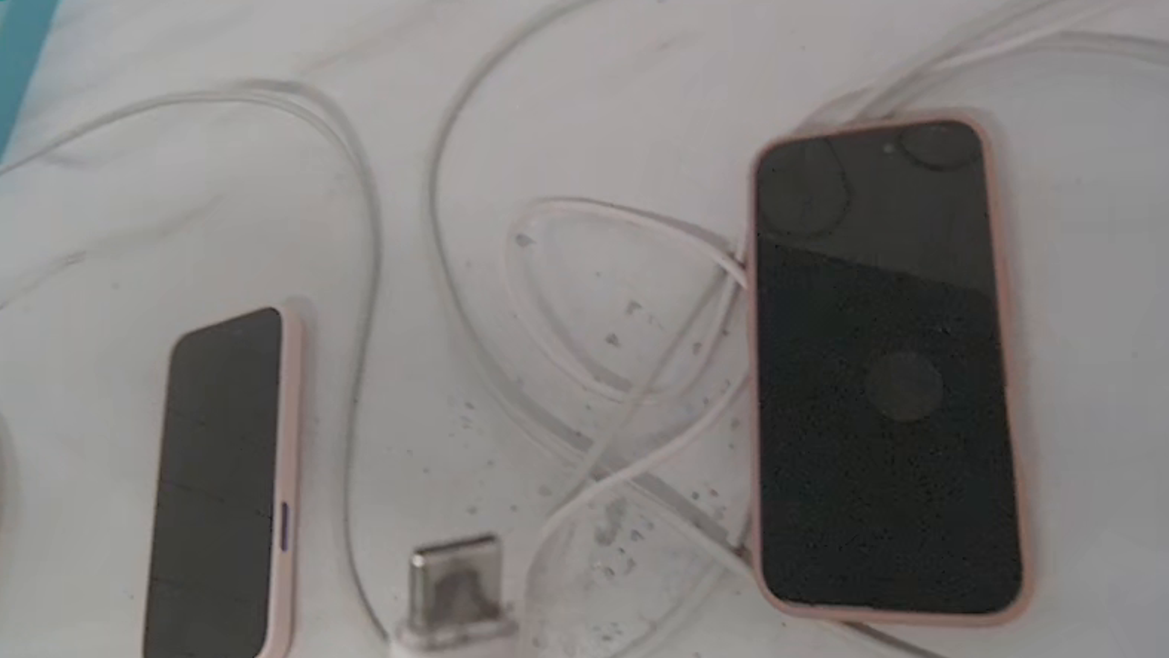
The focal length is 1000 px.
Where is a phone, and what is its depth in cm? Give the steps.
Position in the image: (881, 297)
Edge pixels: (888, 124), (891, 620)
Apparent size = √((891 - 888)² + (620 - 124)²) = 496 px
Real size ≈ 14.9 cm
Distance from the camera = focal length × real size / apparent size = 1000 × 14.9 / 496 = 30.0 cm
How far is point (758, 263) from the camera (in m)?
0.335
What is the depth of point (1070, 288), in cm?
29.7
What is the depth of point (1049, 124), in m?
0.316
